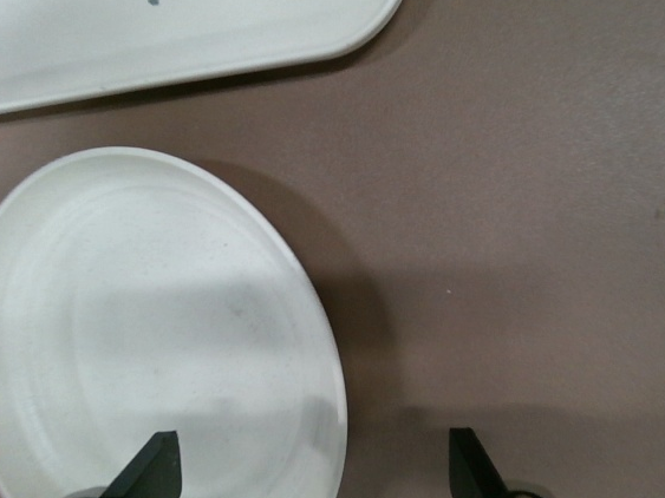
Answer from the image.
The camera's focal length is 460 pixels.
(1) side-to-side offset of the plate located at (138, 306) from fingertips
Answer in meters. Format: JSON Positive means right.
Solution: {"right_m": -0.080}
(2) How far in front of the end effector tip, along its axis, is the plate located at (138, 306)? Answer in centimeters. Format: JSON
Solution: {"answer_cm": 4.2}
